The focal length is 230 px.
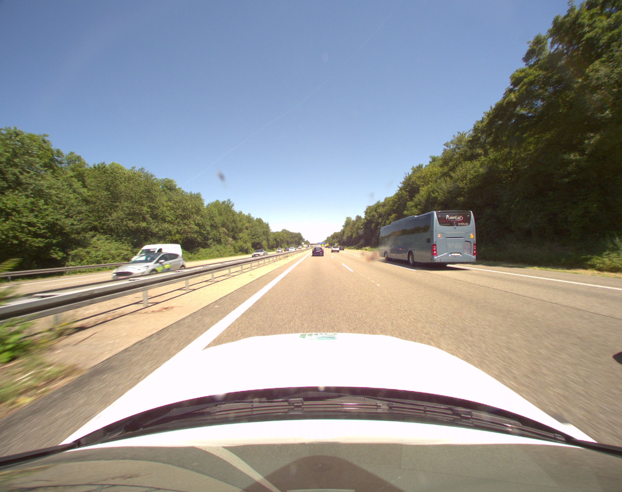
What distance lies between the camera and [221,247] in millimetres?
64560

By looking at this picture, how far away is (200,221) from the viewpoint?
174 feet

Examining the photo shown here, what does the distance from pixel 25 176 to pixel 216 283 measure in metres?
30.9

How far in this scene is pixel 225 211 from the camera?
7320cm

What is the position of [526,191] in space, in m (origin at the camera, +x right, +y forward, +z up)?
(17.77, 19.62, 4.40)

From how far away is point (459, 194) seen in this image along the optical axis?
85.1ft

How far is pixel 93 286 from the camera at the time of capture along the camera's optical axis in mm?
5222

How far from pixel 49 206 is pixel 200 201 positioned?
29351 millimetres

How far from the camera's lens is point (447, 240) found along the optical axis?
1214cm

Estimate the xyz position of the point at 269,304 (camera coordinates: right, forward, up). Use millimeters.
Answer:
(-1164, 5910, -1512)

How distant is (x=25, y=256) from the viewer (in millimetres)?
22131

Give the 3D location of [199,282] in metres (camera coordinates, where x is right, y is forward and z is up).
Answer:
(-5.07, 10.19, -1.62)

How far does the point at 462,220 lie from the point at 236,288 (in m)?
11.4

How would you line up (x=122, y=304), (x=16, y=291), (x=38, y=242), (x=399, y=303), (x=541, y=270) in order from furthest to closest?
(x=38, y=242) > (x=541, y=270) > (x=122, y=304) > (x=399, y=303) > (x=16, y=291)

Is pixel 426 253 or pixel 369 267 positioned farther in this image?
pixel 369 267

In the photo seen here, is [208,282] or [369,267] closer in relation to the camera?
[208,282]

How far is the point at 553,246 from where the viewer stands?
1689 cm

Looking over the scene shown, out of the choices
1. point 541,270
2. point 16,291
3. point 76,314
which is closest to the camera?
point 16,291

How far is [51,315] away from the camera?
4.08 meters

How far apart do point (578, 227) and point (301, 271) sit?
1806 cm

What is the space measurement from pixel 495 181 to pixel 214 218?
6148 centimetres

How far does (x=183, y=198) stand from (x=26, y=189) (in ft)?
89.5

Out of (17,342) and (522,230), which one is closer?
(17,342)
